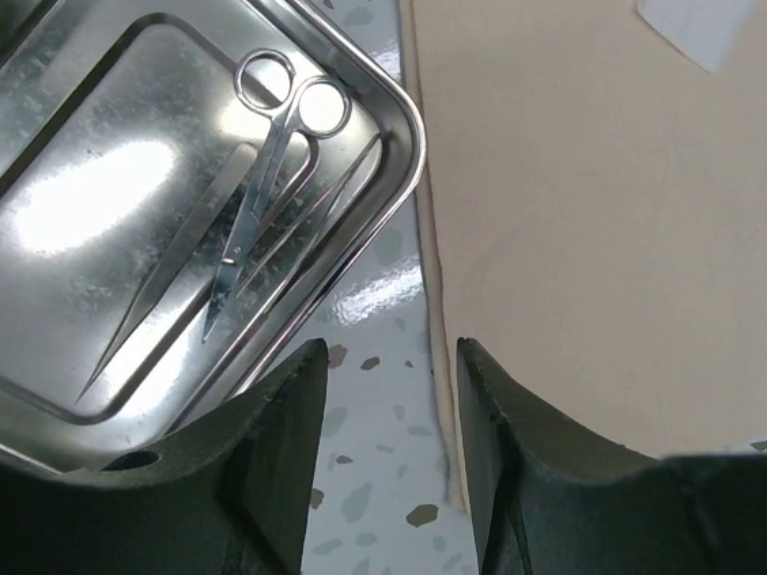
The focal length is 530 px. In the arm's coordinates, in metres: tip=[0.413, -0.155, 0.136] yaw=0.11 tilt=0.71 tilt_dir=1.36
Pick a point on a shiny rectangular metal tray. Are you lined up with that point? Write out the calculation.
Shiny rectangular metal tray: pixel (116, 29)
Going straight down, the gripper lands at: (339, 266)
Offset right in the picture ≈ -0.090 m
Offset up in the picture ≈ 0.104 m
Picture right, in the arm's axes = (cos(yaw), sin(yaw)) = (cos(0.11), sin(0.11)) = (0.994, 0.110)
Picture up, in the arm's axes = (-sin(yaw), cos(yaw)) = (-0.110, 0.994)
Move = offset right × picture right + offset up × picture up = -0.090 × (0.994, 0.110) + 0.104 × (-0.110, 0.994) = (-0.101, 0.093) m
New position = tip + move = (0.413, -0.155) + (-0.101, 0.093) = (0.312, -0.062) m
Length of the move = √((-0.101)² + 0.093²) = 0.137 m
Lined up (within 0.02 m)? 0.137 ≥ 0.02, so no
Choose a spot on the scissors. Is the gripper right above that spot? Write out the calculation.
Scissors: pixel (287, 120)
Going straight down, the gripper lands at: (339, 266)
Offset right in the picture ≈ -0.023 m
Offset up in the picture ≈ 0.068 m
Picture right, in the arm's axes = (cos(yaw), sin(yaw)) = (cos(0.11), sin(0.11)) = (0.994, 0.110)
Picture up, in the arm's axes = (-sin(yaw), cos(yaw)) = (-0.110, 0.994)
Move = offset right × picture right + offset up × picture up = -0.023 × (0.994, 0.110) + 0.068 × (-0.110, 0.994) = (-0.030, 0.065) m
New position = tip + move = (0.413, -0.155) + (-0.030, 0.065) = (0.383, -0.090) m
Length of the move = √((-0.030)² + 0.065²) = 0.072 m
Lined up (within 0.02 m)? 0.072 ≥ 0.02, so no
